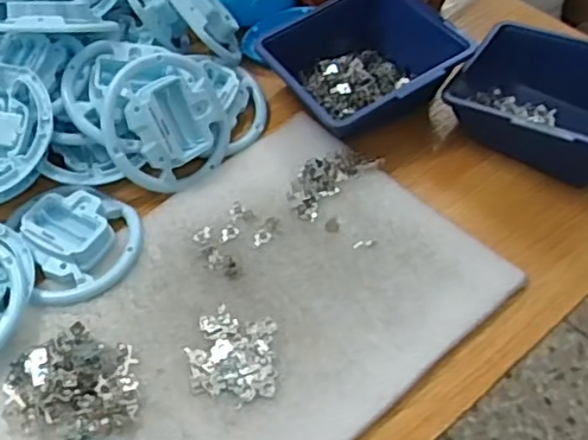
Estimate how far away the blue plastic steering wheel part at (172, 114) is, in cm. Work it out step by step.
Edges: (164, 51), (164, 193)
Real span ~ 10.8 cm
Span in pixels = 193 - 51 = 142 px
Focal length ~ 690 px
Depth = focal length * real span / span in pixels = 690 * 10.8 / 142 = 52.5 cm
